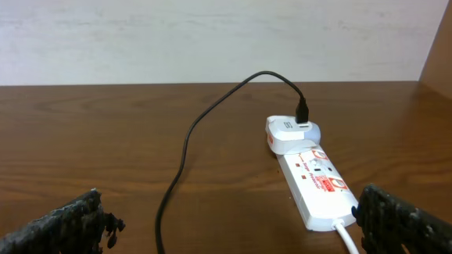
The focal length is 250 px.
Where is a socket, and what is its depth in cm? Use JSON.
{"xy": [314, 182], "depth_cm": 30.5}
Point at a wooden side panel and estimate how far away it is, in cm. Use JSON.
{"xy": [450, 44], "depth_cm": 56.3}
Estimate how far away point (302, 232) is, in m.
0.276
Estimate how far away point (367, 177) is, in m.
0.350
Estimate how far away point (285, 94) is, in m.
0.576
